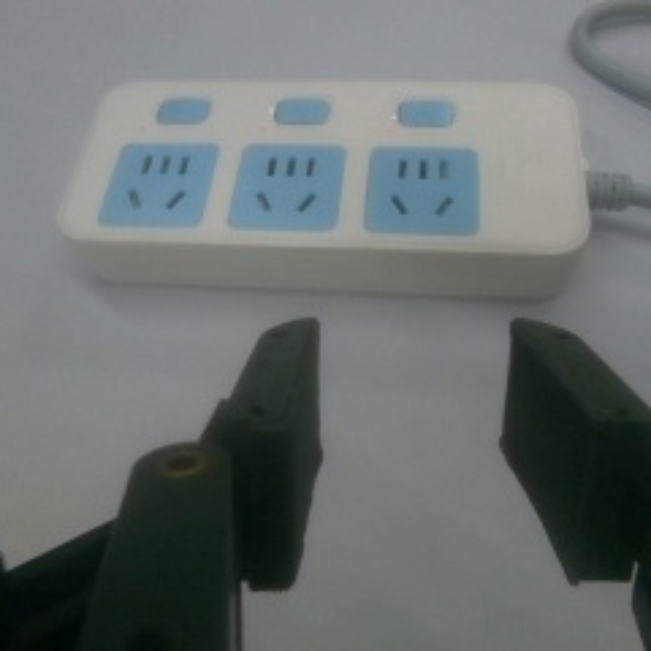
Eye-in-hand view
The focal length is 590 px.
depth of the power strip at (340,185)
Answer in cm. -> 18.5 cm
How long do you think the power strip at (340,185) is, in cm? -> 16.4 cm
